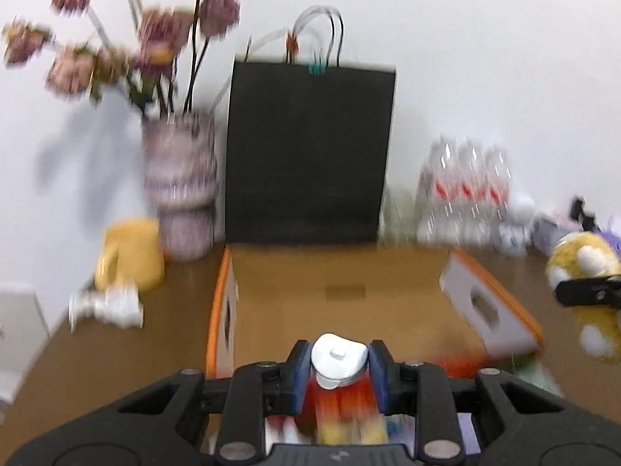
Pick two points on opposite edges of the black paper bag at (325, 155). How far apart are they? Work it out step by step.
Actual size ≈ 25.2 cm
Opposite edges: (225, 150), (387, 159)
Size in pixels = √((387 − 225)² + (159 − 150)²) = 162 px
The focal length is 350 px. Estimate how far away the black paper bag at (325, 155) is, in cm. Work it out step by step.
Distance = focal length × actual size ÷ size in pixels = 350 × 25.2 ÷ 162 = 54.4 cm
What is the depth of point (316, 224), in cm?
56.8
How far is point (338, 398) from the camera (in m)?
0.283
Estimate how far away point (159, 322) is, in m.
0.403
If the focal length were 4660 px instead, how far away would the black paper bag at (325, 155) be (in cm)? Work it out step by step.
Distance = focal length × actual size ÷ size in pixels = 4660 × 25.2 ÷ 162 = 724.9 cm
